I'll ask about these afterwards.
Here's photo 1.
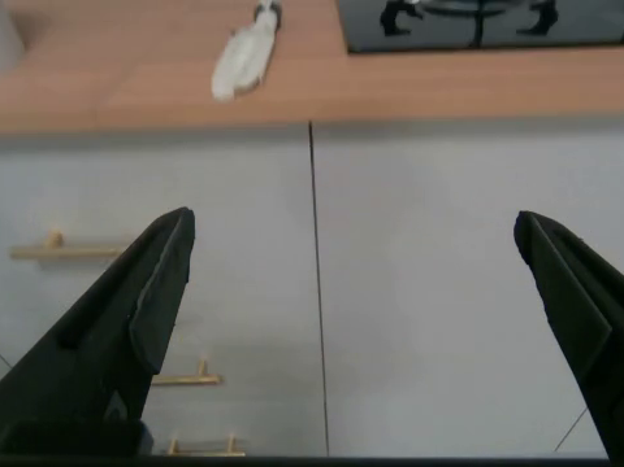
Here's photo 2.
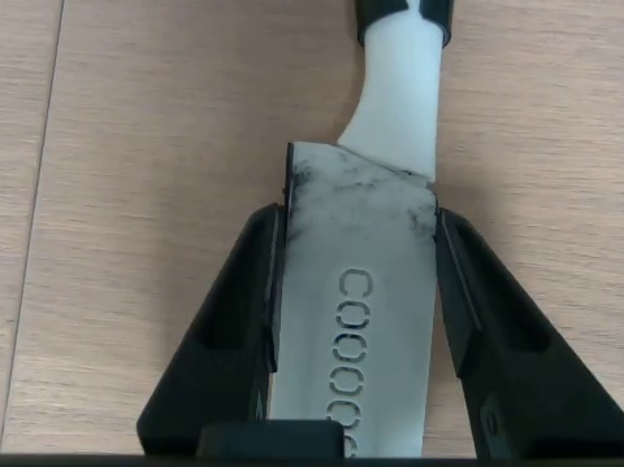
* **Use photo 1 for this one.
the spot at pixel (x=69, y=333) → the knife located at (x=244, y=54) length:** 313 millimetres
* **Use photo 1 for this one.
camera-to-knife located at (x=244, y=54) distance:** 345 millimetres
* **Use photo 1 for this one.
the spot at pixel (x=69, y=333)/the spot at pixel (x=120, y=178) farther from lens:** the spot at pixel (x=120, y=178)
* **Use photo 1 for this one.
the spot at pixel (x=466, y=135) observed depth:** 365 millimetres
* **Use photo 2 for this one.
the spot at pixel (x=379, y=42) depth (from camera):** 132 millimetres
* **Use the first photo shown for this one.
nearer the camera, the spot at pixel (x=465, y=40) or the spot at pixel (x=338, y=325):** the spot at pixel (x=465, y=40)
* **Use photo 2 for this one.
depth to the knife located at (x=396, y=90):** 129 millimetres
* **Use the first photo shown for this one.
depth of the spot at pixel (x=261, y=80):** 337 millimetres
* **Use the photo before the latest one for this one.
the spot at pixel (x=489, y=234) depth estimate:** 454 millimetres
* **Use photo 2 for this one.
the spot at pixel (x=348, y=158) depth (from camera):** 125 millimetres
